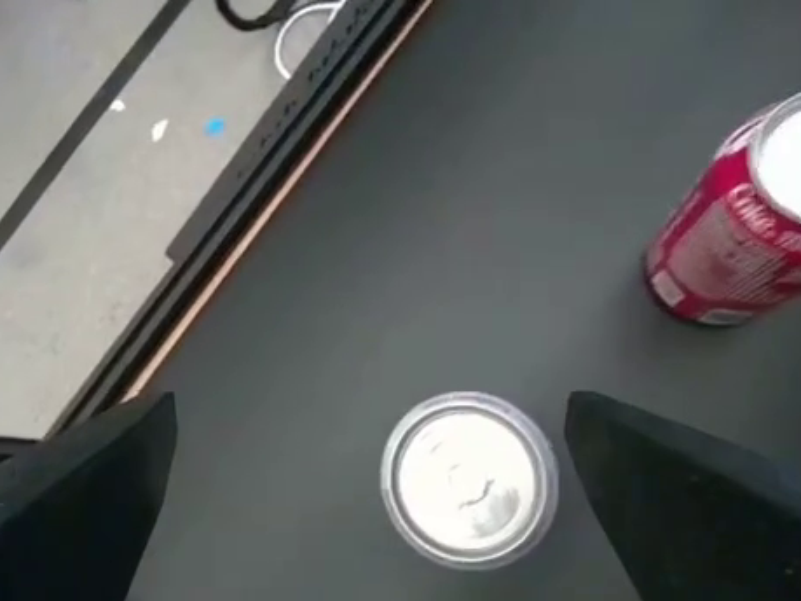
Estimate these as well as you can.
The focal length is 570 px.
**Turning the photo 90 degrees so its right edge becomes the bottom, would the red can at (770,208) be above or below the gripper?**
below

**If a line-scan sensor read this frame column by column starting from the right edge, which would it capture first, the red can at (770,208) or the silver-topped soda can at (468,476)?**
the red can

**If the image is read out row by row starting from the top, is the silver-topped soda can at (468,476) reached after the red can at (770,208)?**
yes

